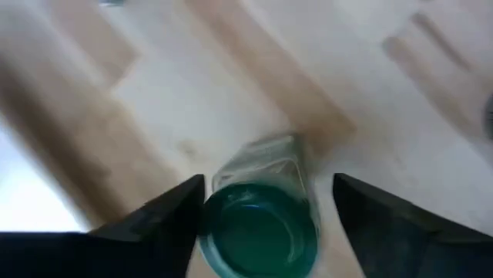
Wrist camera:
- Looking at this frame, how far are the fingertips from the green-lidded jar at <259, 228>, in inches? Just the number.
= 1.1
